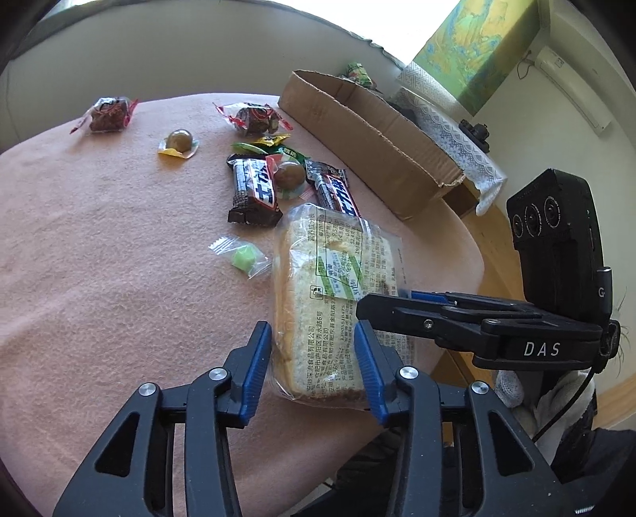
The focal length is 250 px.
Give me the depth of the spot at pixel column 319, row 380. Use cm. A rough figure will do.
approx. 11 centimeters

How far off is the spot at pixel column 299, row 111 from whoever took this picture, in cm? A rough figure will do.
approx. 28 centimeters

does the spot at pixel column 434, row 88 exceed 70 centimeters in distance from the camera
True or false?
true

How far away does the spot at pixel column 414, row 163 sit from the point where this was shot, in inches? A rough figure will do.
approx. 8 inches

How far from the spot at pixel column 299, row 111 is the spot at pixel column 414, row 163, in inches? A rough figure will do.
approx. 7 inches

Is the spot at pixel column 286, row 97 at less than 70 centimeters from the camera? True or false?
true

